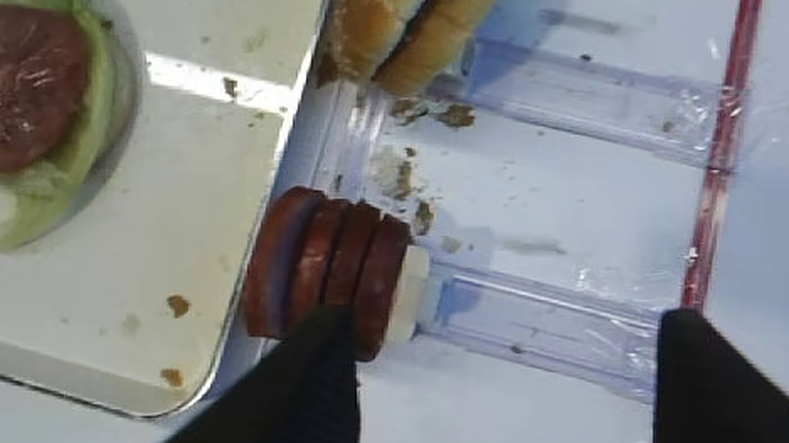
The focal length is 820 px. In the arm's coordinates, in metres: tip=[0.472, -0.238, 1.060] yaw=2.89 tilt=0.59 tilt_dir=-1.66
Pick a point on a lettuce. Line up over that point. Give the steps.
Lettuce: at (44, 187)
Where the gripper would land: (560, 312)
Offset right in the image ≈ -0.226 m
Offset up in the image ≈ 0.053 m
Image right, in the arm's axes = (cos(yaw), sin(yaw)) = (cos(2.89), sin(2.89)) = (-0.969, 0.249)
Image up, in the arm's axes = (-sin(yaw), cos(yaw)) = (-0.249, -0.969)
Move = offset right · image right + offset up · image up = -0.226 · (-0.969, 0.249) + 0.053 · (-0.249, -0.969) = (0.206, -0.108) m
New position = tip + move = (0.472, -0.238) + (0.206, -0.108) = (0.678, -0.346) m
Distance to move = √(0.206² + (-0.108)²) = 0.233 m
Lined up to begin with (within 0.02 m)? 0.233 ≥ 0.02, so no
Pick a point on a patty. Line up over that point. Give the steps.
Patty: at (26, 53)
Where the gripper would land: (560, 312)
Offset right in the image ≈ -0.241 m
Offset up in the image ≈ 0.114 m
Image right, in the arm's axes = (cos(yaw), sin(yaw)) = (cos(2.89), sin(2.89)) = (-0.969, 0.249)
Image up, in the arm's axes = (-sin(yaw), cos(yaw)) = (-0.249, -0.969)
Move = offset right · image right + offset up · image up = -0.241 · (-0.969, 0.249) + 0.114 · (-0.249, -0.969) = (0.205, -0.170) m
New position = tip + move = (0.472, -0.238) + (0.205, -0.170) = (0.677, -0.408) m
Distance to move = √(0.205² + (-0.170)²) = 0.266 m
Lined up to begin with (within 0.02 m)? 0.266 ≥ 0.02, so no
